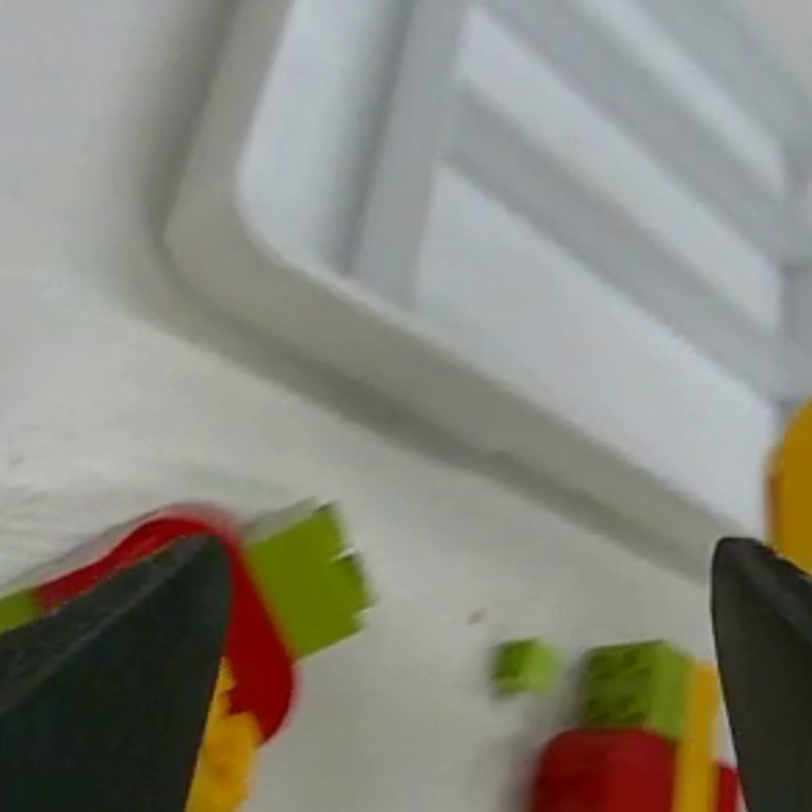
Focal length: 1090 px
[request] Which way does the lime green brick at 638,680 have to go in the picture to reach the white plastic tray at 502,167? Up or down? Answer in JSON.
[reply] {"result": "up"}
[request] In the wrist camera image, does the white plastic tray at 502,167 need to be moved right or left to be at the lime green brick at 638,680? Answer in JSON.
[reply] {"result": "right"}
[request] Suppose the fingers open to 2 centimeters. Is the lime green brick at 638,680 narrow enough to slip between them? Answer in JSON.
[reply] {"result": false}
